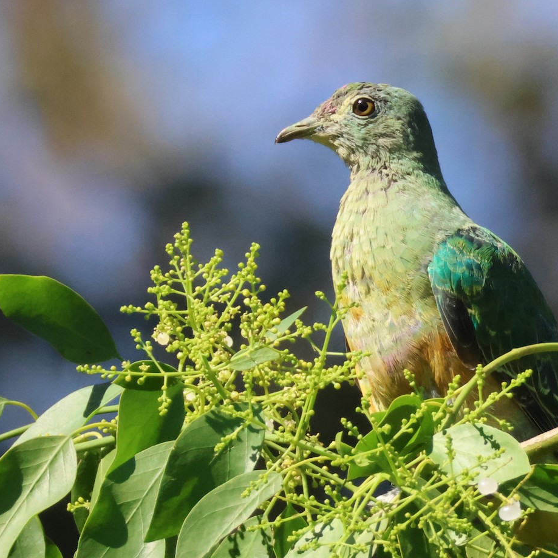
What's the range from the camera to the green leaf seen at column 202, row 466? 39.8 centimetres
